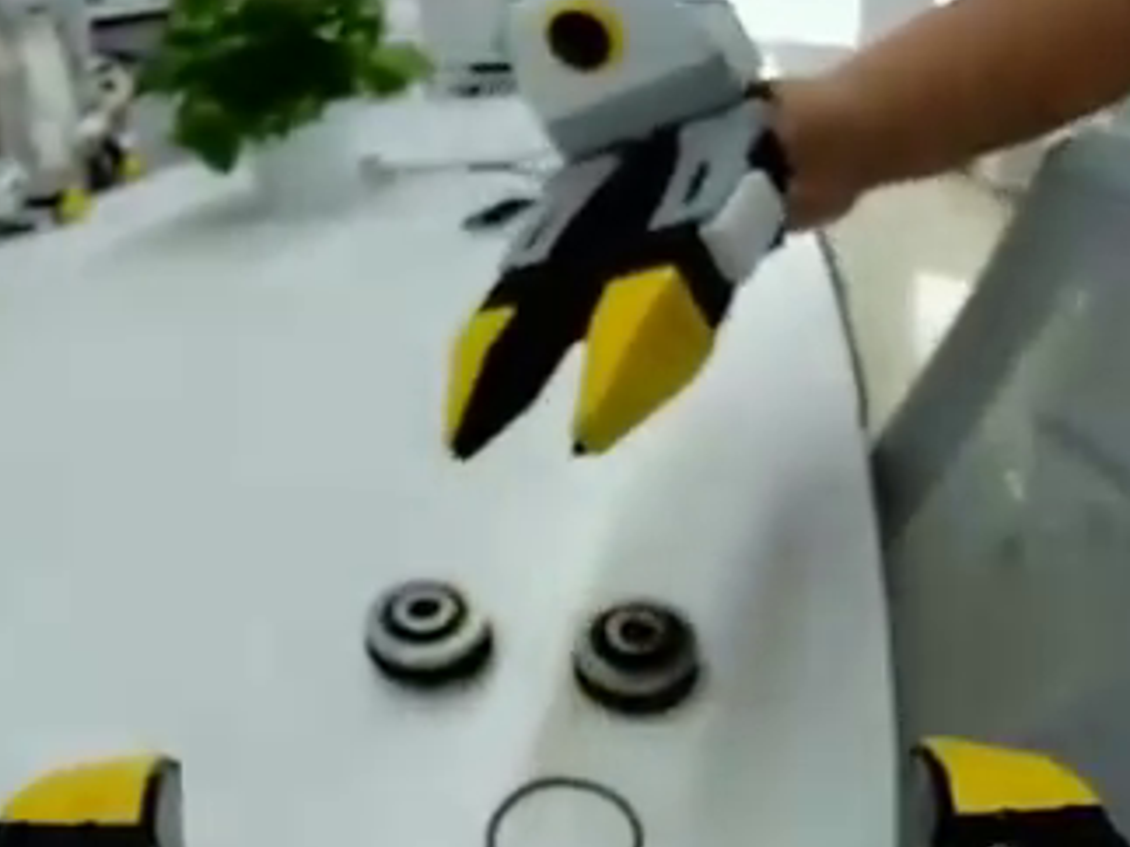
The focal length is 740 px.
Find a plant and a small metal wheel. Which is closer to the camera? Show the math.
Plant: pixel (257, 57), depth ≈ 72.5 cm
Small metal wheel: pixel (638, 663), depth ≈ 22.8 cm
Depths: 22.8 < 72.5
Closer to the camera: small metal wheel
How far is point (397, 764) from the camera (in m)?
0.21
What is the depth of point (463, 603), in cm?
25.4
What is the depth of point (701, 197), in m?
0.20
